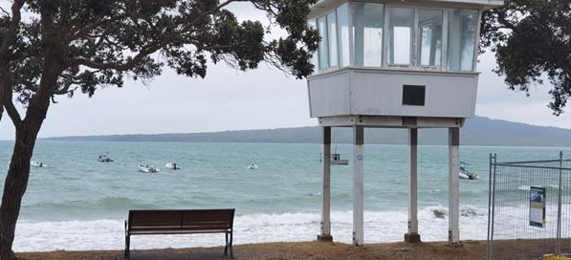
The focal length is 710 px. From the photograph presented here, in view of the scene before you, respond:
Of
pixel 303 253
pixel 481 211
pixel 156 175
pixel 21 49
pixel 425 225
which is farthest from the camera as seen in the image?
pixel 156 175

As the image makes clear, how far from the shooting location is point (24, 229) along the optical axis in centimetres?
3055

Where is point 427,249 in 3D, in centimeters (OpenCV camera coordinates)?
(317, 269, 1582)

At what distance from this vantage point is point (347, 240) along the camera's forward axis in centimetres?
2561

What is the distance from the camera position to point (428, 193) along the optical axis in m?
59.9

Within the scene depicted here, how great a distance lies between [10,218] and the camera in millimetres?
12773

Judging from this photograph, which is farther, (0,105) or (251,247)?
(251,247)

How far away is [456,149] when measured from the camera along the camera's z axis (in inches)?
660

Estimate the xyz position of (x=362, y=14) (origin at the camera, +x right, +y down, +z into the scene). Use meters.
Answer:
(1.74, -2.59, 15.83)

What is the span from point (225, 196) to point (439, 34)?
39.6 metres

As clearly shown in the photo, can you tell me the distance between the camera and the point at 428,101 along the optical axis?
53.0 feet

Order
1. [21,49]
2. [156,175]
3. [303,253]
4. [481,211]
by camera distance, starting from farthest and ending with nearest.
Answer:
[156,175]
[481,211]
[303,253]
[21,49]

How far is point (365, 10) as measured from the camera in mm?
15864

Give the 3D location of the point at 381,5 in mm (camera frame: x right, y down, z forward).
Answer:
(2152, -2808, 15799)

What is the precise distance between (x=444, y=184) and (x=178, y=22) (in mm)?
61418

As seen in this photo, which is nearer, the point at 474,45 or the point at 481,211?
the point at 474,45

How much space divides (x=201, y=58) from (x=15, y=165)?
15.1 feet

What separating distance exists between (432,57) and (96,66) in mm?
7585

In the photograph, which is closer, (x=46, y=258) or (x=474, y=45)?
(x=46, y=258)

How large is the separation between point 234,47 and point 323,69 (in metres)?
4.14

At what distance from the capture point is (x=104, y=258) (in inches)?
554

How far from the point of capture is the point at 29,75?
637 inches

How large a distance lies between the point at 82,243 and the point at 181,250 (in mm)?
12394
